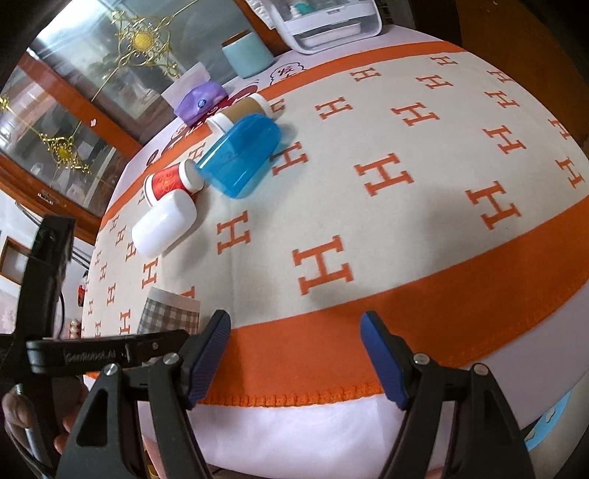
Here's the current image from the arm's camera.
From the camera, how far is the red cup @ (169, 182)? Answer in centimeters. About 27.2cm
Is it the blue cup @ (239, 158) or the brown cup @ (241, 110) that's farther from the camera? The brown cup
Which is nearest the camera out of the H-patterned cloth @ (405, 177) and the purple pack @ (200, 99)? The H-patterned cloth
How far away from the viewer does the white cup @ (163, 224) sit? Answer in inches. About 9.9in
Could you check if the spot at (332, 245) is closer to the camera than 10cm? No
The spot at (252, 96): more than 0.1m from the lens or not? Yes
